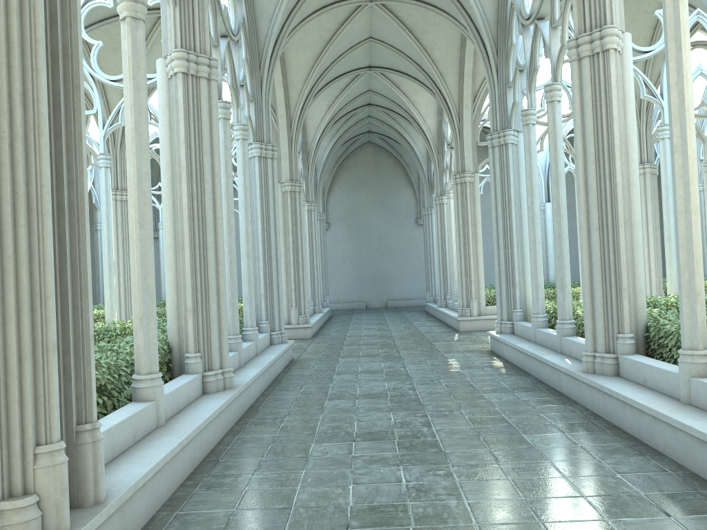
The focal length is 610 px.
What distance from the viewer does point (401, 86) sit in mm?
19192

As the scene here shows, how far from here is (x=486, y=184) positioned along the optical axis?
2862 cm

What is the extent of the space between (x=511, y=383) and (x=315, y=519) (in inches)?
194

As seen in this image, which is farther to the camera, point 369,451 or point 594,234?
point 594,234

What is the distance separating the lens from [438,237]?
67.5 feet

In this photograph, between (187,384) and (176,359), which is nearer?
(187,384)

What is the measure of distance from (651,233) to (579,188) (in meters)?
10.2

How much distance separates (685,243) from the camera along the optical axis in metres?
5.08

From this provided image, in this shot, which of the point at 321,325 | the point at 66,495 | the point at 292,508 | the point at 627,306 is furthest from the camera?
the point at 321,325

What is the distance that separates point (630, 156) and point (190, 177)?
4.78 metres

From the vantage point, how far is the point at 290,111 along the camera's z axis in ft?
51.9

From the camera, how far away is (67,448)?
10.9 feet

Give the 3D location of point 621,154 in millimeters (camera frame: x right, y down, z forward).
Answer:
(2840, -1169, 6499)

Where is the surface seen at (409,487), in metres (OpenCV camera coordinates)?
(0.41, 1.61, 4.42)

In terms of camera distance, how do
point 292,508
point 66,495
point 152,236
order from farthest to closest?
point 152,236 → point 292,508 → point 66,495

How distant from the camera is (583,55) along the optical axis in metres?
6.68

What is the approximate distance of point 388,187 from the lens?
28.7 meters

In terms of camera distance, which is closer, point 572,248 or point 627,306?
point 627,306

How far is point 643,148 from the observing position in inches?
621

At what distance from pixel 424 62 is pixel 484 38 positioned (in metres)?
4.58

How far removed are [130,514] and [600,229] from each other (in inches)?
209

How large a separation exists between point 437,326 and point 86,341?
14.5m

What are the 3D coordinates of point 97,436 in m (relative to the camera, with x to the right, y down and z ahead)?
(-1.42, 0.95, 3.39)
